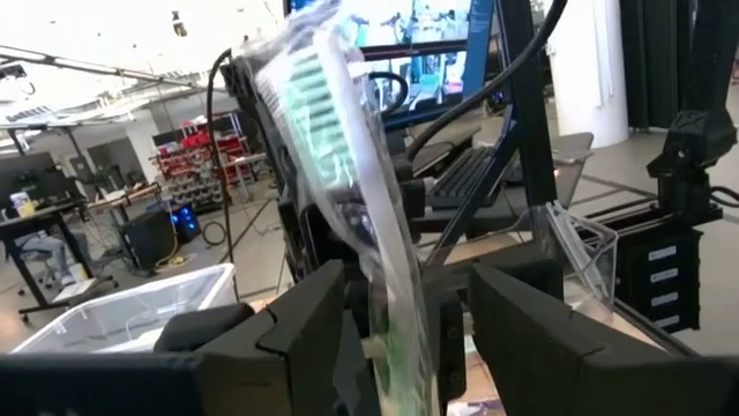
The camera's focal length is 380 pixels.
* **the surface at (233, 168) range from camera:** 5.39 m
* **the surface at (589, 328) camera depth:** 0.07 m
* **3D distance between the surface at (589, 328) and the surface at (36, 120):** 5.75 m
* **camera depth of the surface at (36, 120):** 4.20 m
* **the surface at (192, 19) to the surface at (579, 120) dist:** 4.62 m
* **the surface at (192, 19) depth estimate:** 4.57 m
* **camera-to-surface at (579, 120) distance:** 3.73 m
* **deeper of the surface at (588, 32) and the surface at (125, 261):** the surface at (125, 261)
